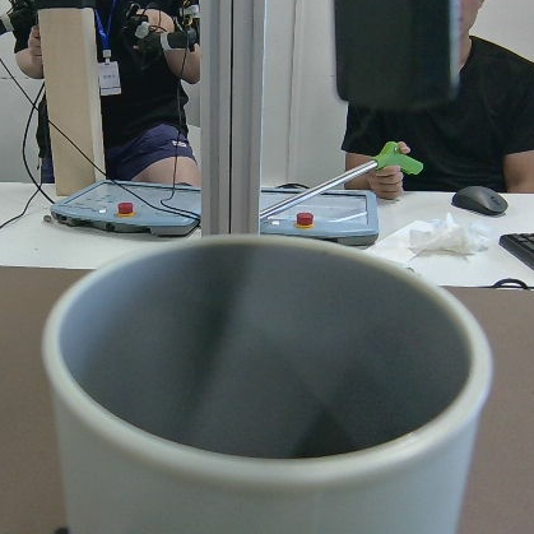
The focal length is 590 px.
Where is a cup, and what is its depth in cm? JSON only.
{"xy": [251, 384], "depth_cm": 16.0}
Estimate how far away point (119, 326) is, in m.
0.141
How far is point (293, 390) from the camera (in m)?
0.157
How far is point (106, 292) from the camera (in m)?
0.138
